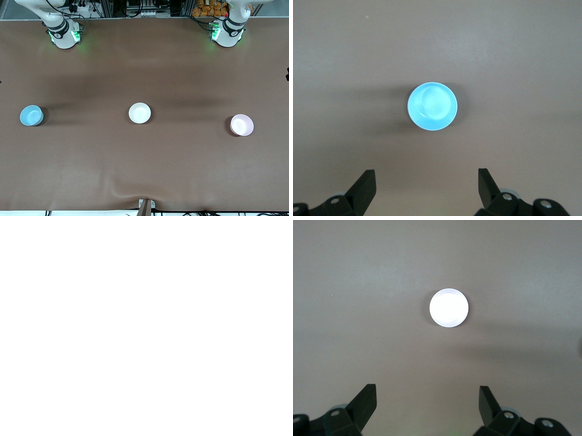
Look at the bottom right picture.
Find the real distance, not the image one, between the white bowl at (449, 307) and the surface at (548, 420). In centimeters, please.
49.0 cm

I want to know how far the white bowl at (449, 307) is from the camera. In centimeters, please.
57.4 cm

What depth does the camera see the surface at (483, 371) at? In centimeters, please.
61.3 cm

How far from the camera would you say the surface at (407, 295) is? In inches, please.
22.9 in

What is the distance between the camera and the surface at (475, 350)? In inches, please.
23.7 in

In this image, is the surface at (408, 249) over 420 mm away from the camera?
yes

